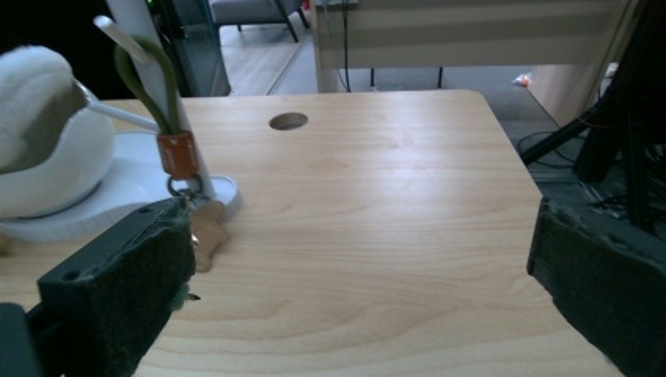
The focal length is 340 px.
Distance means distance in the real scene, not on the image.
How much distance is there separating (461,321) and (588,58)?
166.3 cm

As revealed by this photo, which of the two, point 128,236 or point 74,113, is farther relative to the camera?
point 74,113

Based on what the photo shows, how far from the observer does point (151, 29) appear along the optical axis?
21.4 centimetres

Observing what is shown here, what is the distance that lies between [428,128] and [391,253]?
0.649 feet

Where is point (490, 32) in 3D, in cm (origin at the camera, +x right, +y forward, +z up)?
(63.9, 136.7, 62.9)

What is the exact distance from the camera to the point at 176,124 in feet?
0.785

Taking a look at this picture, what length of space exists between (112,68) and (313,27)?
0.798 metres

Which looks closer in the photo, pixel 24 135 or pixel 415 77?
pixel 24 135

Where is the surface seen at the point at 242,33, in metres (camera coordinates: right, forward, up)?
(-0.931, 3.539, 1.607)

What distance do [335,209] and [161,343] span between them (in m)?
0.157

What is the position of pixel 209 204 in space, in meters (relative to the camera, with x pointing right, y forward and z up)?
(-0.098, 0.273, -0.014)

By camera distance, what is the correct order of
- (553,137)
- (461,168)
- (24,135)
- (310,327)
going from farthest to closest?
1. (553,137)
2. (461,168)
3. (24,135)
4. (310,327)

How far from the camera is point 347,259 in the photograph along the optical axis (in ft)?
0.817

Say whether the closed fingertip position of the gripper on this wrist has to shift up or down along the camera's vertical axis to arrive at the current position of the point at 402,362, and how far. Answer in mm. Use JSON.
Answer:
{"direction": "down", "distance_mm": 90}

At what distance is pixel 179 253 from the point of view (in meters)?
0.078

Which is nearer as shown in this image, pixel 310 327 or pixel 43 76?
pixel 310 327

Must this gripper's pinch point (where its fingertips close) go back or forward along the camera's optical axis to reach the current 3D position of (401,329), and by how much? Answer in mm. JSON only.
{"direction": "forward", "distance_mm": 92}

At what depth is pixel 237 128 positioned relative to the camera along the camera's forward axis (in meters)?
0.429

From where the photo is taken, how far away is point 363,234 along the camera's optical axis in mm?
268

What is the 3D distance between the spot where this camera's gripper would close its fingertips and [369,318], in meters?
0.125

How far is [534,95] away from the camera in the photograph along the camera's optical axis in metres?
1.926

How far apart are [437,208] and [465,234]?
3.5cm

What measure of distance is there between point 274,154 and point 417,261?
0.198 m

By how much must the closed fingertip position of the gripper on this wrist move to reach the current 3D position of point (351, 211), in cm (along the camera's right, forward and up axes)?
(0.7, 17.9, -1.3)

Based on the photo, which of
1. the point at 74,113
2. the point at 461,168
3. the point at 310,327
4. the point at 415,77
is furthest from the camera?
the point at 415,77

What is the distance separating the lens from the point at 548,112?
1.766m

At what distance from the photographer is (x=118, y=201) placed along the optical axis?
0.301 metres
